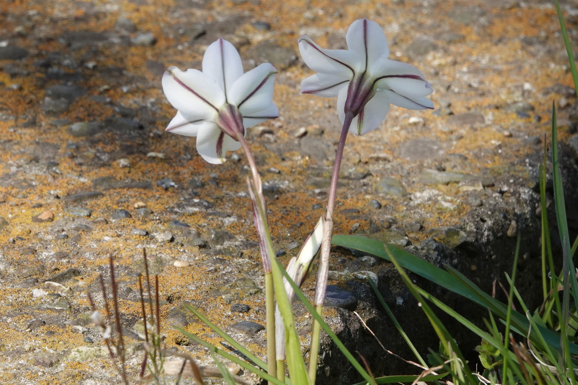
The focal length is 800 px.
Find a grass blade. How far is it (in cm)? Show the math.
Location: (396, 322)
Edge pixels: (367, 276), (426, 366)
Size in the image = √((426 - 367)² + (366 - 276)²) = 108 px
Actual size ≈ 3.0 cm
Depth = focal length · actual size / size in the image = 800 · 3.0 / 108 = 22.2 cm
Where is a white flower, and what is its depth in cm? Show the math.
Location: (363, 77)
Edge pixels: (299, 49), (433, 107)
Size in the image = √((433 - 299)² + (107 - 49)²) = 146 px
Actual size ≈ 3.6 cm
Depth = focal length · actual size / size in the image = 800 · 3.6 / 146 = 19.7 cm
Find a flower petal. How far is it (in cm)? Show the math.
Location: (192, 93)
Edge pixels: (163, 75), (218, 108)
Size in the image = √((218 - 163)² + (108 - 75)²) = 64 px
Actual size ≈ 1.6 cm
Depth = focal length · actual size / size in the image = 800 · 1.6 / 64 = 20.0 cm
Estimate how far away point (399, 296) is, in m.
0.277
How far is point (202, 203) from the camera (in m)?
0.333
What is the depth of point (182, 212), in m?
0.322
